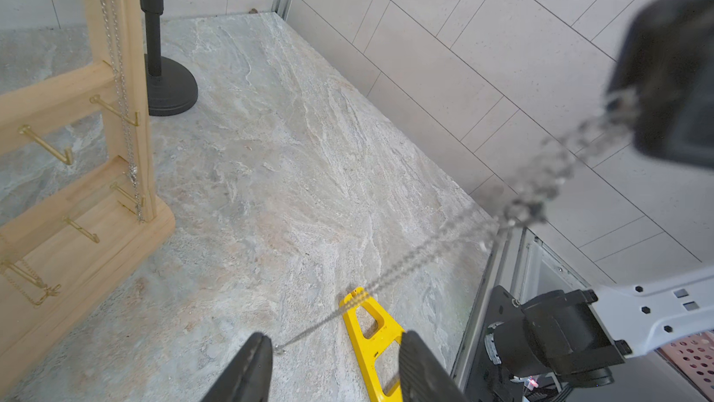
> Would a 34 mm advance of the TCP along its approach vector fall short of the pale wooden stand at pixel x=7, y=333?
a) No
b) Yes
b) Yes
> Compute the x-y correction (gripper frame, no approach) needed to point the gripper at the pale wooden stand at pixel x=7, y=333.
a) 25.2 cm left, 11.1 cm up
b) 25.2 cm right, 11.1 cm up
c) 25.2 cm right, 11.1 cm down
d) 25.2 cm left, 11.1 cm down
d) 25.2 cm left, 11.1 cm down
